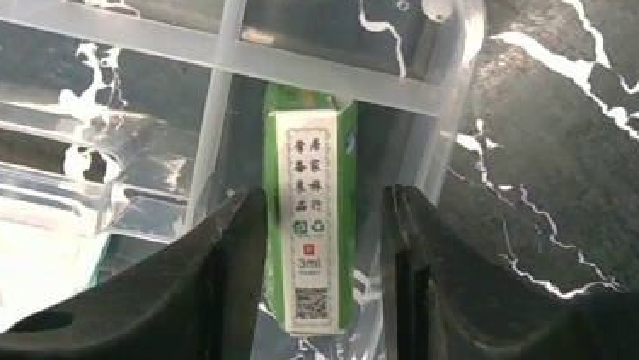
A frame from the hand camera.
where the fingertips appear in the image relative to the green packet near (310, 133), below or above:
below
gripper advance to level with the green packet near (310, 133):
12 mm
